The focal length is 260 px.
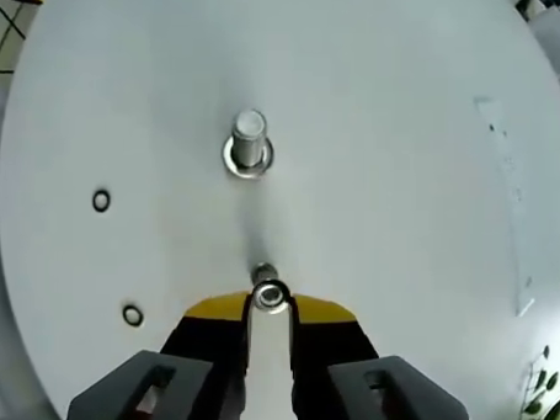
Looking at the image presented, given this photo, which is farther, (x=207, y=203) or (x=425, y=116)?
(x=425, y=116)

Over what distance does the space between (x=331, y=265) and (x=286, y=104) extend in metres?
0.13

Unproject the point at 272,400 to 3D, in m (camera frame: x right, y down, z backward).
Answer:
(-0.002, 0.160, -0.175)

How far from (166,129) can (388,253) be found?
0.20 m

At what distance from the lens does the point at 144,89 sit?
188 millimetres

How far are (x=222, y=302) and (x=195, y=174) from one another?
11.9cm

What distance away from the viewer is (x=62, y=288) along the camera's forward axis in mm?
160

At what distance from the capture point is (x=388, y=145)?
0.21m

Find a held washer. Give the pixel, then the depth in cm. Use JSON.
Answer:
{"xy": [268, 294], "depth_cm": 12.5}

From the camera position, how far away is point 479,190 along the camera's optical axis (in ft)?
0.73

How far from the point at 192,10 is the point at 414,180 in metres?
0.28

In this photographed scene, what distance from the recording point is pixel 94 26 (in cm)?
18.6

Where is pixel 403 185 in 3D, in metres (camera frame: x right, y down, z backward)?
(0.107, -0.019, -0.208)

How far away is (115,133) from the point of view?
0.18 m

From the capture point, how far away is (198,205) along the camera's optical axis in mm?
185

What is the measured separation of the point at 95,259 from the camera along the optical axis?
169 mm

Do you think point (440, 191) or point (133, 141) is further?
point (440, 191)
